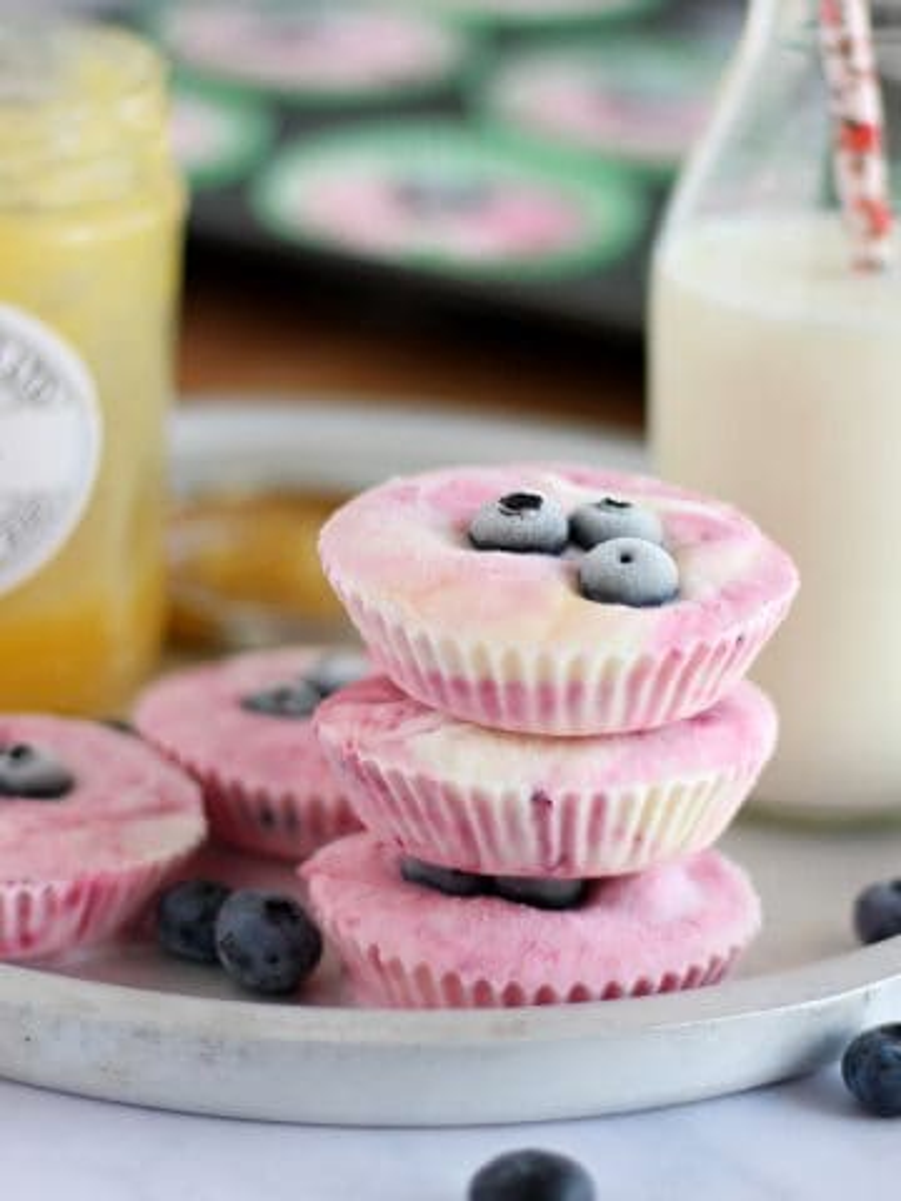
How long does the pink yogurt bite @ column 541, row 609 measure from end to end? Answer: 6.4 cm
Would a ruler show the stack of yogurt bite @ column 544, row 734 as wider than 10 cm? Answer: nope
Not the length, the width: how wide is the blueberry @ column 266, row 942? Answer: 1.6 cm
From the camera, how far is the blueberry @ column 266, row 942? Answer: 62.4 cm
